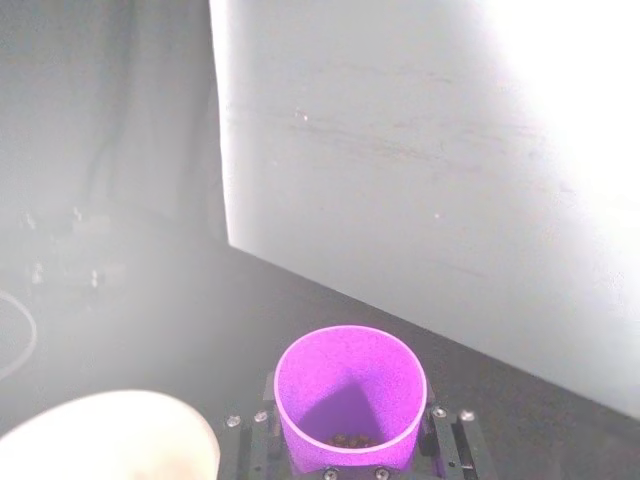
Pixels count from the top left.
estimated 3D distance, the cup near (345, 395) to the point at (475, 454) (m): 0.058
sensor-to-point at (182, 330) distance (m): 0.445
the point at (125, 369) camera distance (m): 0.383
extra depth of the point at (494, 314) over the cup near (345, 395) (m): 0.555
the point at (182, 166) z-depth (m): 0.919
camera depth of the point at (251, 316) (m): 0.476
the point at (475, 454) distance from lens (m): 0.121
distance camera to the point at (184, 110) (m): 0.870
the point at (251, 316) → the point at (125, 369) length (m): 0.146
